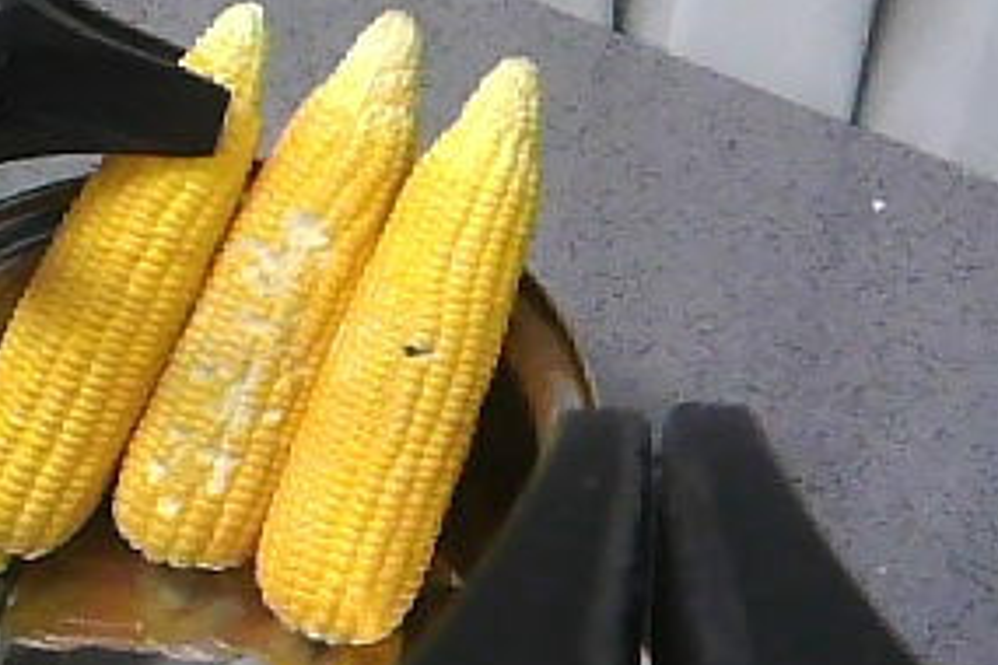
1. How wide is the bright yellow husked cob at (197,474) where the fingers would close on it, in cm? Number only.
4.1
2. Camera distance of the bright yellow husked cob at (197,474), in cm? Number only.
51.5
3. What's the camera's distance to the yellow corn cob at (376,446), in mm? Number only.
498
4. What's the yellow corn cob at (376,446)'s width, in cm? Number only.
4.6
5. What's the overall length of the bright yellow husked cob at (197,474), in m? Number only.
0.178
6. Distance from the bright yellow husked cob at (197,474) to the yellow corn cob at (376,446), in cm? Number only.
5.9
